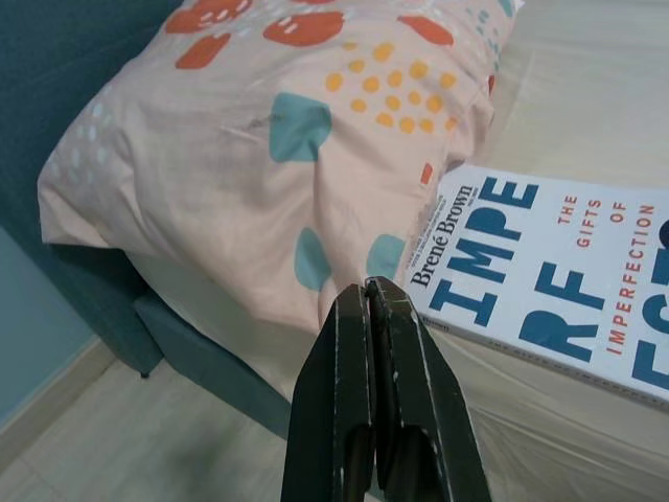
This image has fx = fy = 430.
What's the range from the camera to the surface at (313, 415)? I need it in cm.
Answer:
about 6.9 cm
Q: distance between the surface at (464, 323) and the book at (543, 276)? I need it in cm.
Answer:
about 6.3 cm
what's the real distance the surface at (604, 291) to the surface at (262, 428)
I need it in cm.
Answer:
about 55.4 cm
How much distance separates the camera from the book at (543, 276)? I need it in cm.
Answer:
about 28.0 cm
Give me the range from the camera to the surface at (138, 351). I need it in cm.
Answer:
about 67.0 cm
